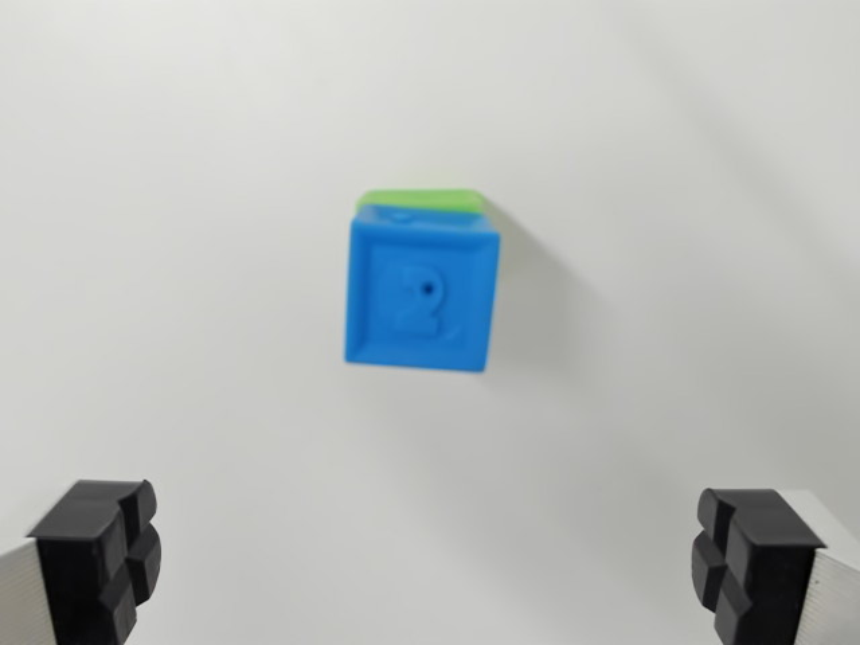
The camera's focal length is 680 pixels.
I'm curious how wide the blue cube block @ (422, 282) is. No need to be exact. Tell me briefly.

Somewhere near 52 mm.

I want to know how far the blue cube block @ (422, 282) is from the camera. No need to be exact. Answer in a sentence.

The blue cube block @ (422, 282) sits about 247 mm away.

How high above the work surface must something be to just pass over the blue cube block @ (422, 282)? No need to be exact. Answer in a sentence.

Its top is 101 mm up.

